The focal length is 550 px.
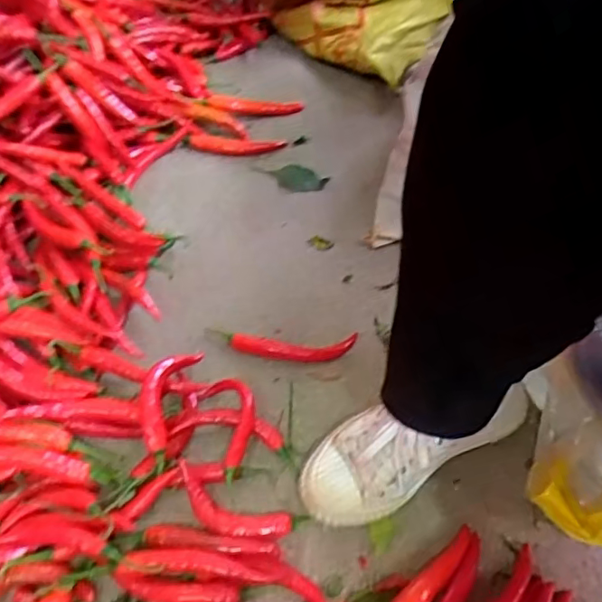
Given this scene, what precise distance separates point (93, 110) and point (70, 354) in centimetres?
34.2

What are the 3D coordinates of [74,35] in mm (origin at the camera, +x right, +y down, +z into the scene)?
(-290, -340, 702)

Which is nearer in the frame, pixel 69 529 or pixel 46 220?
pixel 69 529

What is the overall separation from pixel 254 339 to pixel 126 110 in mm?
384

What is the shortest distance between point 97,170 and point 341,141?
1.089 feet

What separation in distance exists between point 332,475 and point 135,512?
18.5 cm

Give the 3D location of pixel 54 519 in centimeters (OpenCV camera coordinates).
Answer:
(-22.1, 19.6, 49.1)

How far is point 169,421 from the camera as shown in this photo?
541 millimetres

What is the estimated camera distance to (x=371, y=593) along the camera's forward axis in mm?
470

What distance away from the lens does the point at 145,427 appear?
1.744ft

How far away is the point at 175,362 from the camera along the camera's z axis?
56.5 centimetres

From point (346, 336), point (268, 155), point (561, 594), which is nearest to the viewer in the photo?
point (561, 594)

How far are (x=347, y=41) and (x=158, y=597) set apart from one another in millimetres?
766

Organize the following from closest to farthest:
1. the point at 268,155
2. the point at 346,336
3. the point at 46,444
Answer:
the point at 46,444 → the point at 346,336 → the point at 268,155

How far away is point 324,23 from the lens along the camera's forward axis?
0.827 meters

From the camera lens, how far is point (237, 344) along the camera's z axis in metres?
0.607

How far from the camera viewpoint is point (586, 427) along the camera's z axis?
485 mm

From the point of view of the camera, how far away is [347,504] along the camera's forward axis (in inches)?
19.05

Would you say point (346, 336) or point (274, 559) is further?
point (346, 336)

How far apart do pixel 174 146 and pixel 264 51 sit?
246 mm

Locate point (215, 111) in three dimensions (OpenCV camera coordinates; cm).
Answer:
(-12.2, -27.1, 78.3)

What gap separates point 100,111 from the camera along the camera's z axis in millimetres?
732

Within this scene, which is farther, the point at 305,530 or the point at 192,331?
the point at 192,331
